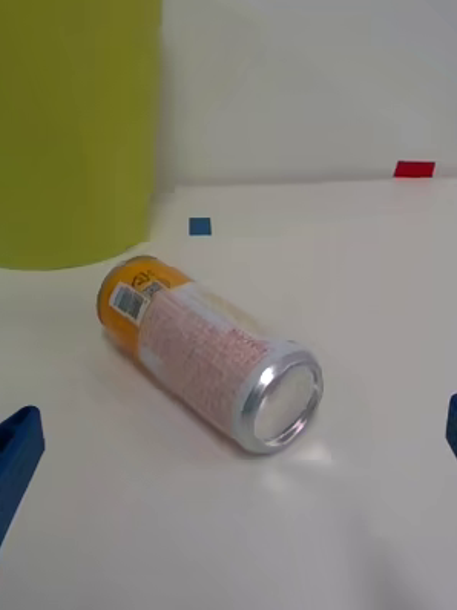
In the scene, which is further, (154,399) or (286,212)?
(286,212)

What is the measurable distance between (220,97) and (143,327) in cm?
32.8

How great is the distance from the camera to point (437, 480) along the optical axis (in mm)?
280

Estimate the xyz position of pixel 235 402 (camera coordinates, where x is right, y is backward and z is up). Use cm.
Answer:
(0.3, -27.1, -4.2)

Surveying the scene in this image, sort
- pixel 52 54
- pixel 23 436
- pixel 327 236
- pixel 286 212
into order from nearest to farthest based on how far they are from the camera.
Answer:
pixel 23 436
pixel 52 54
pixel 327 236
pixel 286 212

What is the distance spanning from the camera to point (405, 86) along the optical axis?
582 mm

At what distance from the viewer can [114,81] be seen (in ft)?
1.31

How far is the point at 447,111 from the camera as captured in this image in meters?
0.60

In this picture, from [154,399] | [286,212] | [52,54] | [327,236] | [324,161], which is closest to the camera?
[154,399]

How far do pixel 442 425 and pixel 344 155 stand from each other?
37.6cm

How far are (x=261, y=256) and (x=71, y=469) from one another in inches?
9.54

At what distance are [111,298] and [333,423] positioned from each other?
13.9 cm

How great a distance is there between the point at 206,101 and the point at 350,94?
145 mm

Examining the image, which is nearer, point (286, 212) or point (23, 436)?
point (23, 436)

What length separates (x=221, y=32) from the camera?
0.53 m

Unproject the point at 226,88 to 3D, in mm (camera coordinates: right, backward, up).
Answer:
(-2, -563, 209)

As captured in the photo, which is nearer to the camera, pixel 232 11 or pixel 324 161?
pixel 232 11

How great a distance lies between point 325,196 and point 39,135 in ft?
0.98

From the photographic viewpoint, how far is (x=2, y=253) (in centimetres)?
45.2

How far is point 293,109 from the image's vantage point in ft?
1.91

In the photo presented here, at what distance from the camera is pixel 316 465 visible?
289 millimetres

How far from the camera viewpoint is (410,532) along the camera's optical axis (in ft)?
0.84

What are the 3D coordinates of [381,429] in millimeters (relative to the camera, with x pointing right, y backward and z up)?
(77, -309, -62)
